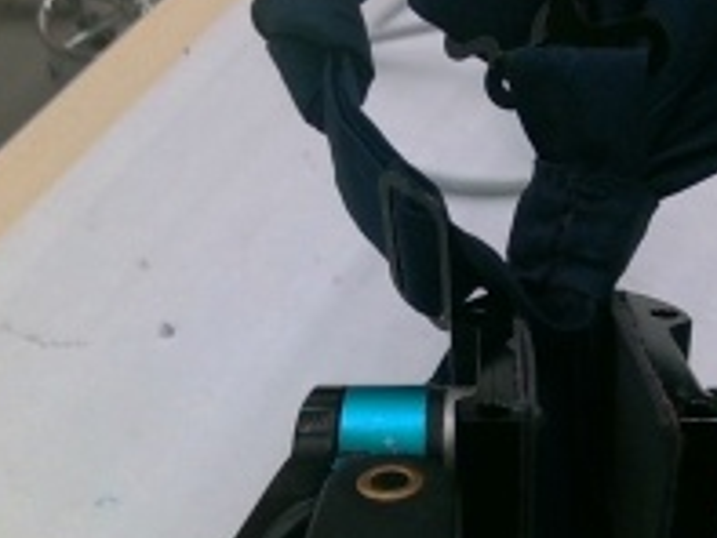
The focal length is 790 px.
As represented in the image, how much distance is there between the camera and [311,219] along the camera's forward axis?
0.28m

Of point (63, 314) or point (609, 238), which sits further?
point (63, 314)

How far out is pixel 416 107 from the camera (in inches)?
12.04

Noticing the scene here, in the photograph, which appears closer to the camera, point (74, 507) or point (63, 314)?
point (74, 507)

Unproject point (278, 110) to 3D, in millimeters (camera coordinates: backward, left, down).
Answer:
(-324, 30, -62)

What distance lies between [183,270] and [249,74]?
0.10 metres

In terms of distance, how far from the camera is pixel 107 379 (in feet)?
0.86

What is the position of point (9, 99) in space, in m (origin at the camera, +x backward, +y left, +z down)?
(-1.552, 0.616, -0.300)

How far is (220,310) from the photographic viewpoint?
0.882 feet

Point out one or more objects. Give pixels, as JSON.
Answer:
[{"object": "navy bow tie", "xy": [627, 52]}]

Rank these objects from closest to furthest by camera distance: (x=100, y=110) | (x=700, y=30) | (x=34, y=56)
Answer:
(x=700, y=30) < (x=100, y=110) < (x=34, y=56)

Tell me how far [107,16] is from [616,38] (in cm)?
148.5

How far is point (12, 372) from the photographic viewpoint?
0.901 ft

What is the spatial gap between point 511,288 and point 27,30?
1.78 metres

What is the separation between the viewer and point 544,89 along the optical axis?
0.08 metres

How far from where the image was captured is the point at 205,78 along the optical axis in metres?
0.35

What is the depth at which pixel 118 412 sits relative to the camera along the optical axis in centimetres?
25.4

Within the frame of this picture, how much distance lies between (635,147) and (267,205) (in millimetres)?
223
